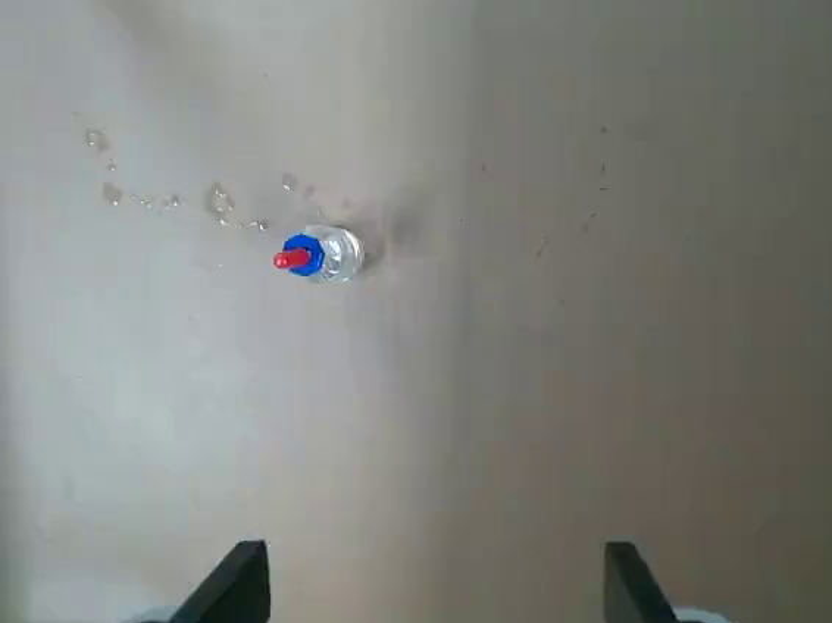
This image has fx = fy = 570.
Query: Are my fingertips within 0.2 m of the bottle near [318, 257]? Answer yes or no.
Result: No.
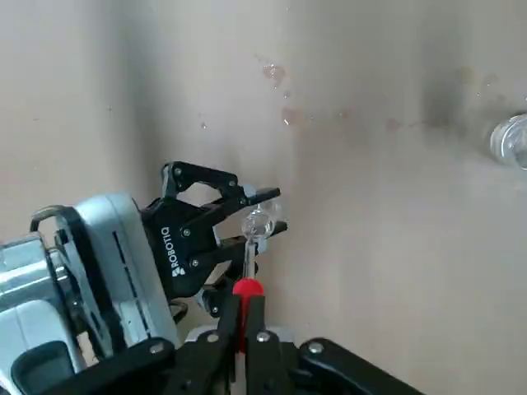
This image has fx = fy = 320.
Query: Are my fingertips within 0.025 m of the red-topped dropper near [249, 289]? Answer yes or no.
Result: Yes.
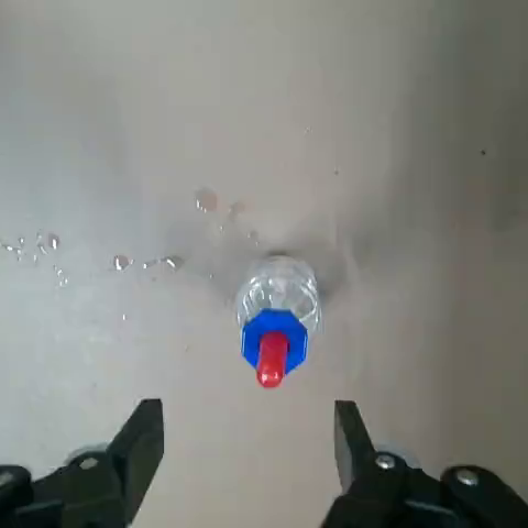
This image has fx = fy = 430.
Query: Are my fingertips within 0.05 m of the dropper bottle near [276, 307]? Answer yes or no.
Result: No.
